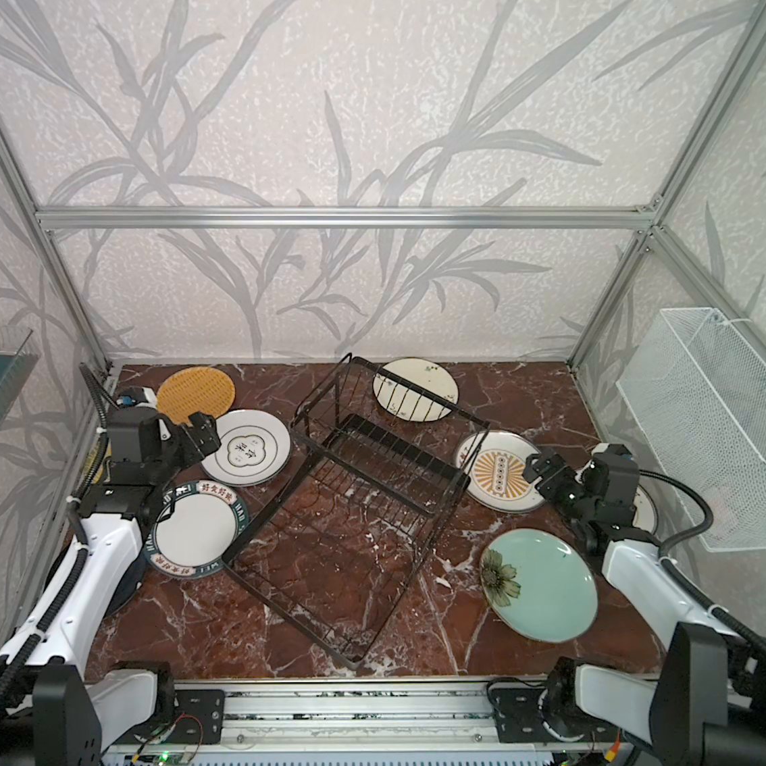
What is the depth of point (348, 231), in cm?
102.4
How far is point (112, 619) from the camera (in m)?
0.86
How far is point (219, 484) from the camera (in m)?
1.00
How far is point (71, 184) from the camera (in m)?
0.94
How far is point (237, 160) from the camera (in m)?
0.91
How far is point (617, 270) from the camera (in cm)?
108.4
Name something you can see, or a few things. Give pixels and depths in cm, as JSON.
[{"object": "white wire mesh basket", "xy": [750, 464], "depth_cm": 63.9}]
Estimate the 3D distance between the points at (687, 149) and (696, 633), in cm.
84.4
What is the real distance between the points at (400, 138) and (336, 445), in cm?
59.6
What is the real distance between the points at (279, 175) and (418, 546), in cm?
74.6
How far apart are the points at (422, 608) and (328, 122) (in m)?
0.86
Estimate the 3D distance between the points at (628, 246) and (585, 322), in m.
0.21
